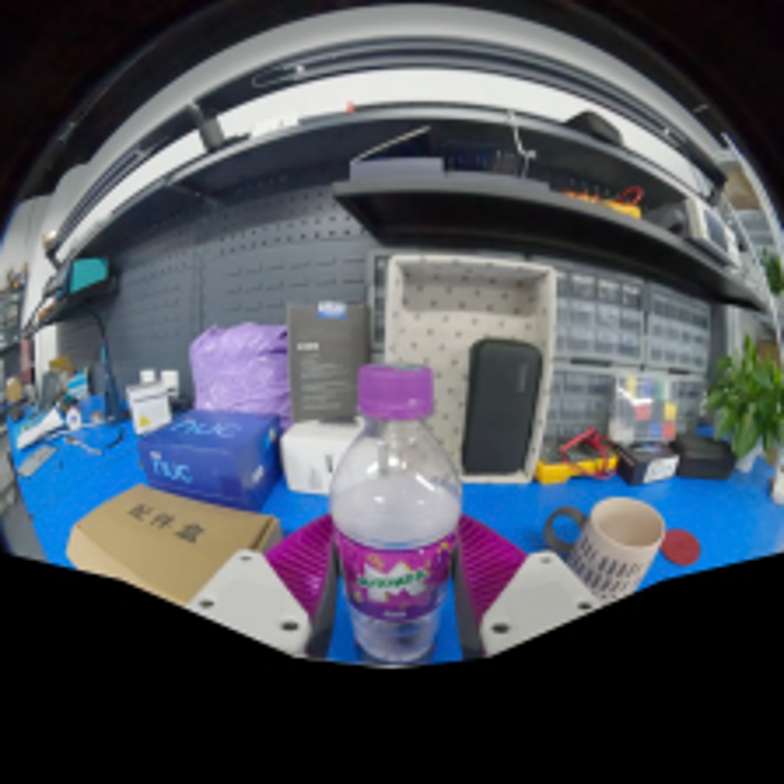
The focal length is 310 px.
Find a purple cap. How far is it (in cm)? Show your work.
Location: (386, 390)
Endpoints: (358, 392), (432, 392)
Apparent size = 432 - 358 = 74 px
Actual size ~ 2.7 cm
Distance = focal length * actual size / apparent size = 310 * 2.7 / 74 = 11.3 cm
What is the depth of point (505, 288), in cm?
46.4
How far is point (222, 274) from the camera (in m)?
0.709
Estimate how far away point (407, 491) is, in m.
0.106
